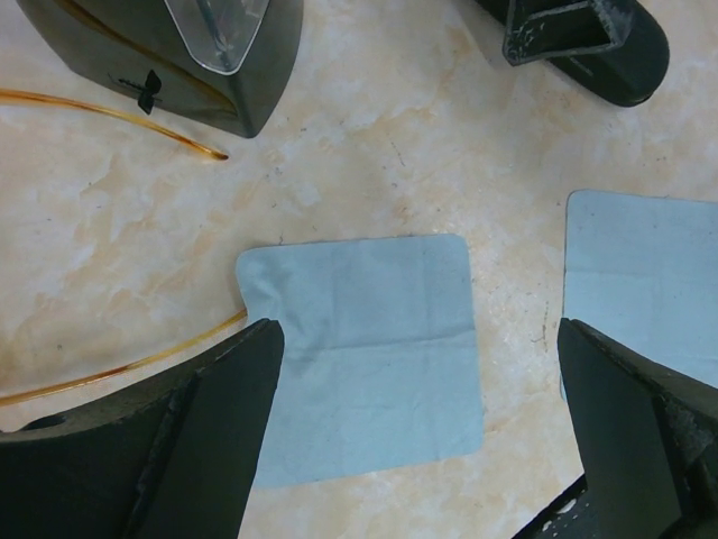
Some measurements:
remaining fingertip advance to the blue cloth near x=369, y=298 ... 89 millimeters
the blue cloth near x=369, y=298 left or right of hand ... Left
